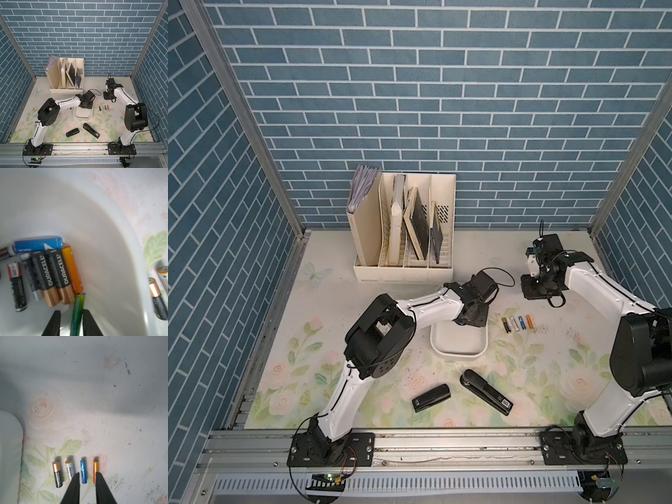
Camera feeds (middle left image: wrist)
The scene depth at the green battery near x=78, y=306 is 0.086 m.
Of the spot at pixel x=152, y=263 and the spot at pixel x=25, y=326, the shallower in depth is the spot at pixel x=25, y=326.
Going straight from the green battery near x=78, y=306 to the spot at pixel x=95, y=308 covers 0.025 m.
The spot at pixel x=38, y=310 sits 0.084 m from the camera.
Taking depth into account, the spot at pixel x=142, y=232 and the spot at pixel x=25, y=326 are 0.155 m apart.
